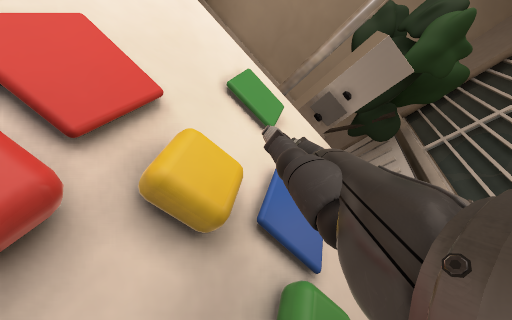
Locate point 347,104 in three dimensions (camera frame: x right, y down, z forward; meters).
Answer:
(0.376, -0.228, 0.879)

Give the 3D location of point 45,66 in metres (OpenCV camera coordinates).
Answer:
(-0.192, -0.085, 0.195)

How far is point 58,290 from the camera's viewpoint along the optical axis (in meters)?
0.15

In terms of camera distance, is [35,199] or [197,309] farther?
[197,309]

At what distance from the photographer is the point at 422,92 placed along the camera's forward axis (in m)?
1.41

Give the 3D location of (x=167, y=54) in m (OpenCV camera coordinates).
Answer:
(-0.148, -0.177, 0.359)

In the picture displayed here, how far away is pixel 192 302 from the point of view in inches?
7.76

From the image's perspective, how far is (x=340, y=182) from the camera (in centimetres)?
7.8

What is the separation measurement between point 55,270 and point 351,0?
2837mm

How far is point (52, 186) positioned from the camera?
0.447ft

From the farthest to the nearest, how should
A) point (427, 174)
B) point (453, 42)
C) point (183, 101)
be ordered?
point (427, 174), point (453, 42), point (183, 101)

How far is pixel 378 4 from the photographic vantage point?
756 millimetres

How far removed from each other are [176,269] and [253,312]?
9.9 cm

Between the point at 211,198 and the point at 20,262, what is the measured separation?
134 mm

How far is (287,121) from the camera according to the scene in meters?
0.55

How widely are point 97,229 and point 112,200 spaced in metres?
0.03

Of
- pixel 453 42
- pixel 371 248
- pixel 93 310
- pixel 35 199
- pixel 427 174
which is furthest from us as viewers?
pixel 427 174

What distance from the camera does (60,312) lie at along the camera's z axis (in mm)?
142

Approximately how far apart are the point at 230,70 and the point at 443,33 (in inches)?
48.07

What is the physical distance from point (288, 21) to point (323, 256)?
267.9 centimetres

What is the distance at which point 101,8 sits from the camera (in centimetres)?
31.0

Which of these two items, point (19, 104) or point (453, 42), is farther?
point (453, 42)
